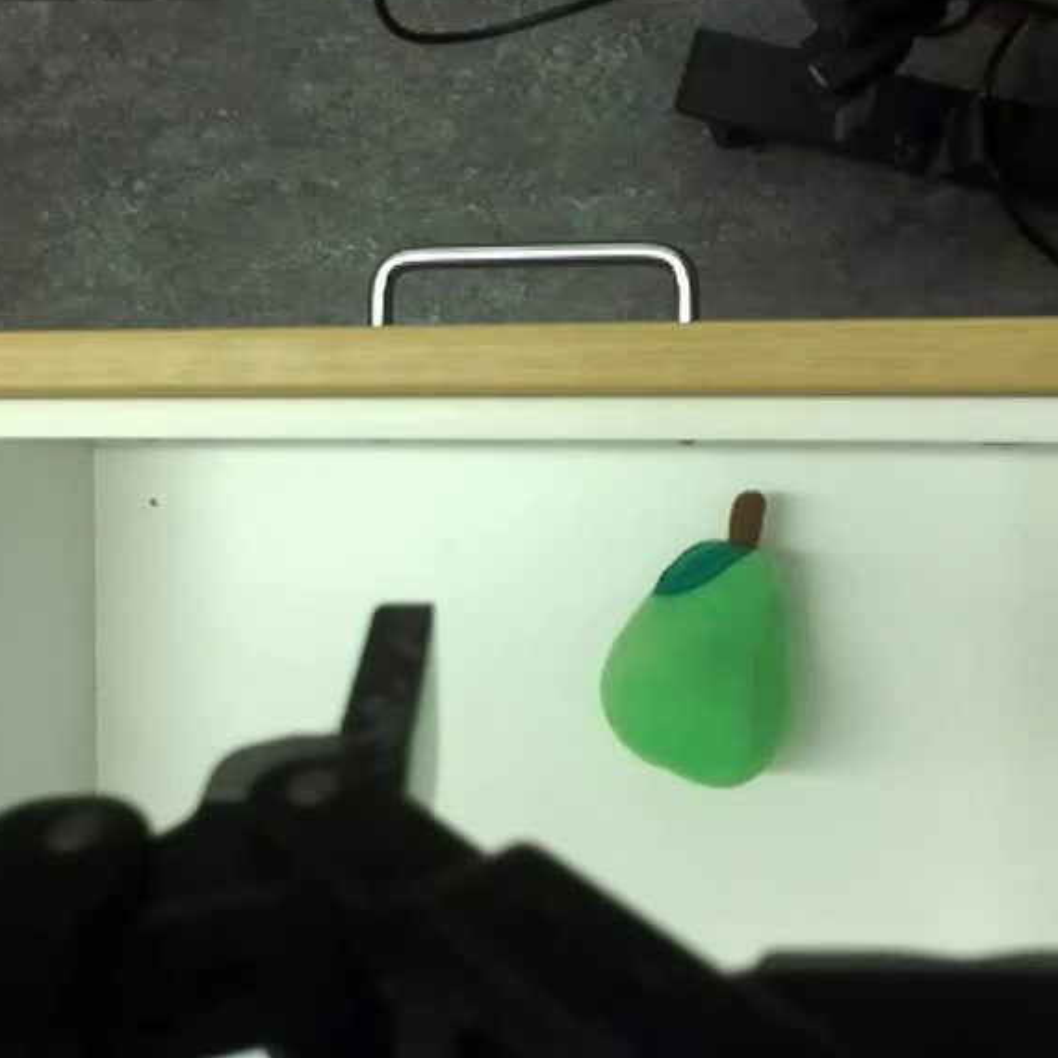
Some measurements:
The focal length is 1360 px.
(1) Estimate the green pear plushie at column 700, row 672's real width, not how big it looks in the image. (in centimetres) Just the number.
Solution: 5.3
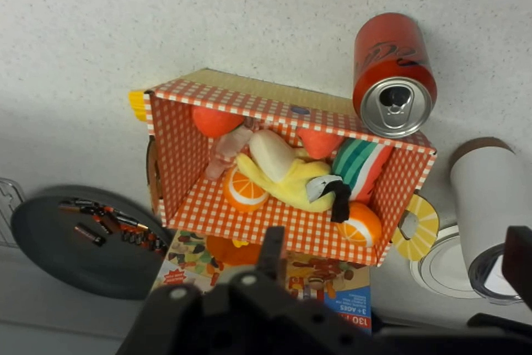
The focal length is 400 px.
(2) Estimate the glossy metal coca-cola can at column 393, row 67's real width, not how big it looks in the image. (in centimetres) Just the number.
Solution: 6.0
